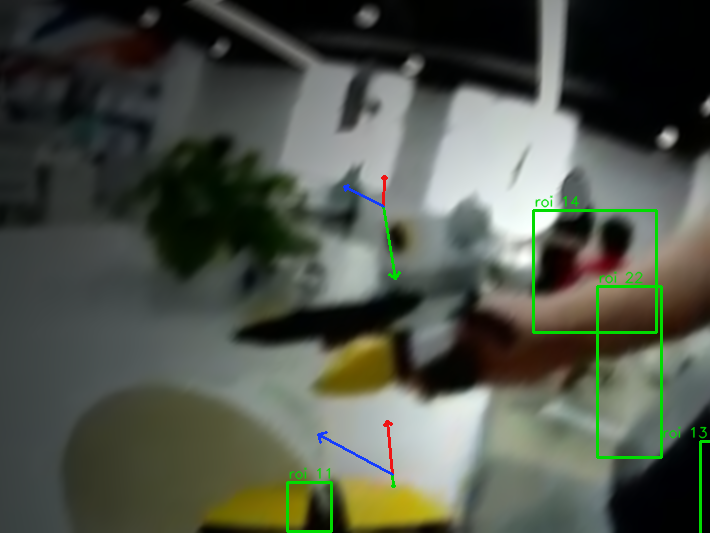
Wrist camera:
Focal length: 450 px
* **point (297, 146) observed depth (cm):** 575
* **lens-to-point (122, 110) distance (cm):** 490
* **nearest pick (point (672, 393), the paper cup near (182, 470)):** paper cup near (182, 470)
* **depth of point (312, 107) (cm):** 568
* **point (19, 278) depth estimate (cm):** 69
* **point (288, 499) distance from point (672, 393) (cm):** 139
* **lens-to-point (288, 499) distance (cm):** 9
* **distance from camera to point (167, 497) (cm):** 9
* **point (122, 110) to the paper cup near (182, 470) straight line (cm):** 594
